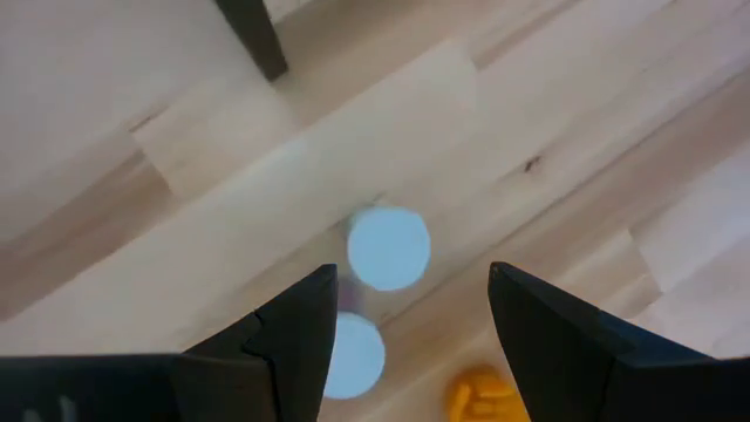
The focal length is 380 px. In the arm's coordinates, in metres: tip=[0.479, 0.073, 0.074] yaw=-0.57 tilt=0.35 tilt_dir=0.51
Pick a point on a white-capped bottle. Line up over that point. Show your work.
White-capped bottle: at (389, 247)
Going straight down, the gripper lands at: (407, 276)
Error right in the picture ≈ -0.006 m
Error up in the picture ≈ 0.009 m
Picture right, in the arm's axes = (cos(yaw), sin(yaw)) = (cos(-0.57), sin(-0.57)) = (0.842, -0.540)
Picture up, in the arm's axes = (-sin(yaw), cos(yaw)) = (0.540, 0.842)
Move = error right · picture right + error up · picture up = -0.006 · (0.842, -0.540) + 0.009 · (0.540, 0.842) = (0.000, 0.011) m
Goal = tip + move = (0.479, 0.073) + (0.000, 0.011) = (0.479, 0.084) m
Length of the move = √(0.000² + 0.011²) = 0.011 m
Lined up before moving (within 0.02 m)? 0.011 < 0.02, so yes
